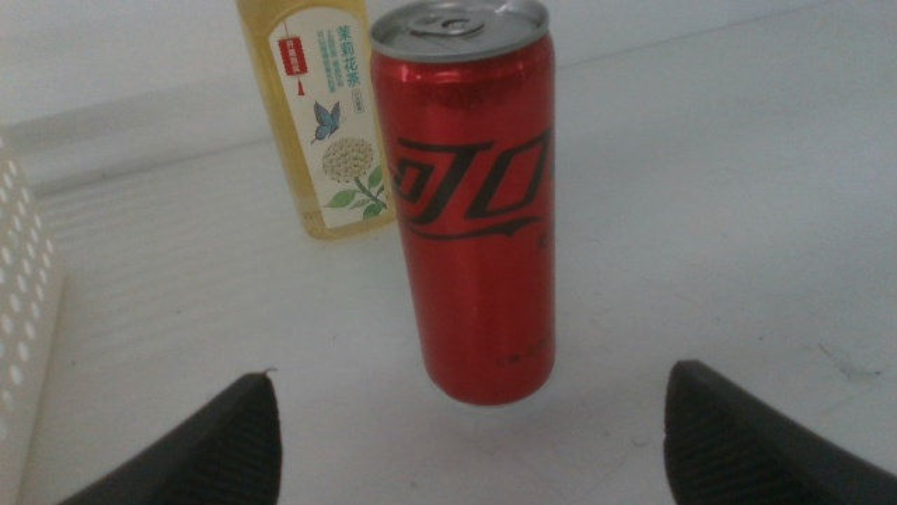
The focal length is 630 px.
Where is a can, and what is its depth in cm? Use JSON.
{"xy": [477, 198], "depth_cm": 19.4}
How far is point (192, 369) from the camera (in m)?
0.29
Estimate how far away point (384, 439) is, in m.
0.25
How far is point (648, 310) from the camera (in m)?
0.29
